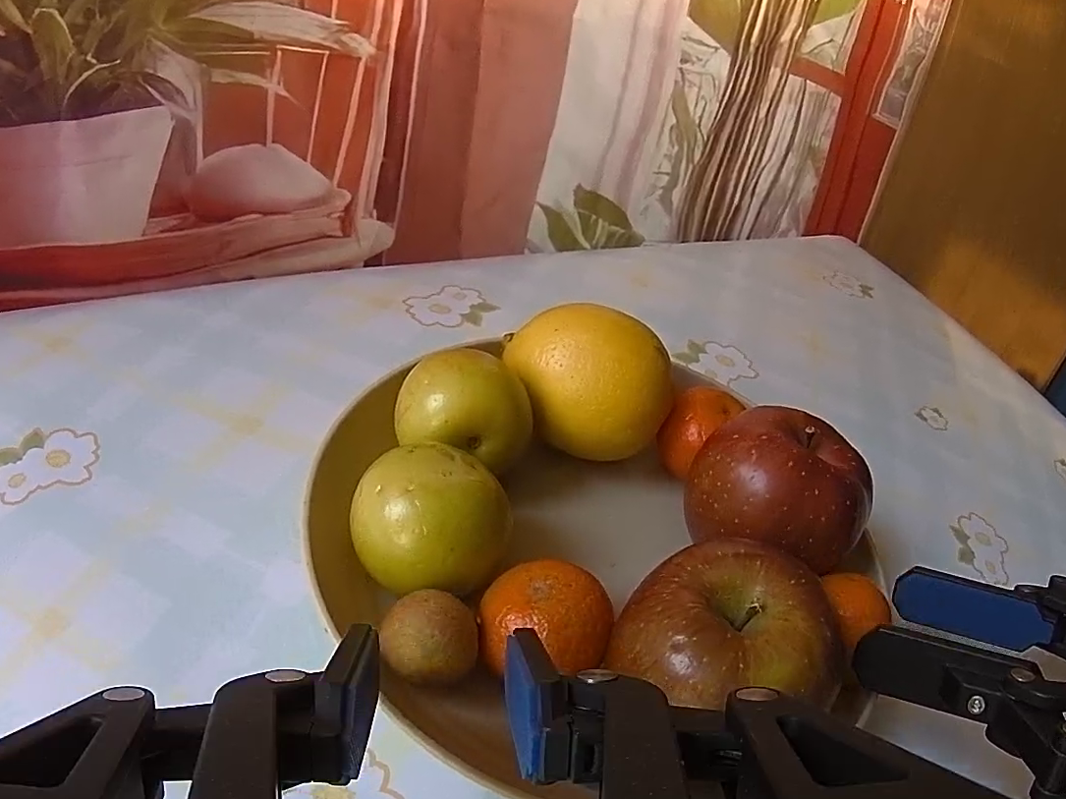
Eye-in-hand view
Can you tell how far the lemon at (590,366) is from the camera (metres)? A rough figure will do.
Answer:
Approximately 0.24 metres.
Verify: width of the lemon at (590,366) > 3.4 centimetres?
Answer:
Yes.
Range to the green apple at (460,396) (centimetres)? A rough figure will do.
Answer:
Approximately 23 centimetres.
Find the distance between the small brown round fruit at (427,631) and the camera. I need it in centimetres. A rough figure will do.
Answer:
Approximately 18 centimetres.
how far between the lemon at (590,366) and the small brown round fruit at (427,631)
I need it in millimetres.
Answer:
Approximately 109 millimetres.
